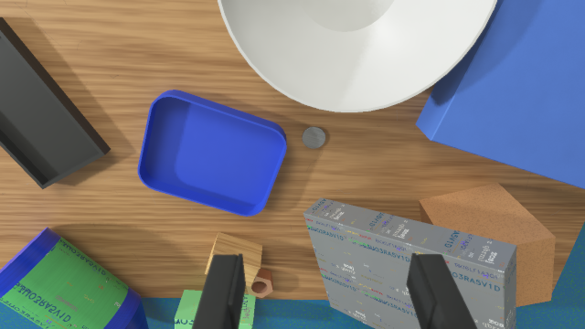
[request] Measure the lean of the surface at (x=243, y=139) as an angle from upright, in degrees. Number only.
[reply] 90
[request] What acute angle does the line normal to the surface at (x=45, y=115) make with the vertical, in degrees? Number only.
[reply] 0
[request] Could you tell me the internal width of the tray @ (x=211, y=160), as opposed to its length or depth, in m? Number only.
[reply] 0.086
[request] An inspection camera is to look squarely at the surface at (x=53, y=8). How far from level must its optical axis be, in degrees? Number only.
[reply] 90
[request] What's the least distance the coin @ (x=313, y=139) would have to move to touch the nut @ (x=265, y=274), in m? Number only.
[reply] 0.144
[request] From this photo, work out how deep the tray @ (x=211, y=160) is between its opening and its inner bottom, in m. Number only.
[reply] 0.014
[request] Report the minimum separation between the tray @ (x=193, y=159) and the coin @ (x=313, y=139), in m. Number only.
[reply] 0.013
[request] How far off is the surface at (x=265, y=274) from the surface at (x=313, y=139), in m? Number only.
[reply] 0.153
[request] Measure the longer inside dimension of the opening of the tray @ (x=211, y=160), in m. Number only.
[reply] 0.110
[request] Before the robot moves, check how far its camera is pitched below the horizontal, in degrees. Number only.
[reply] 64
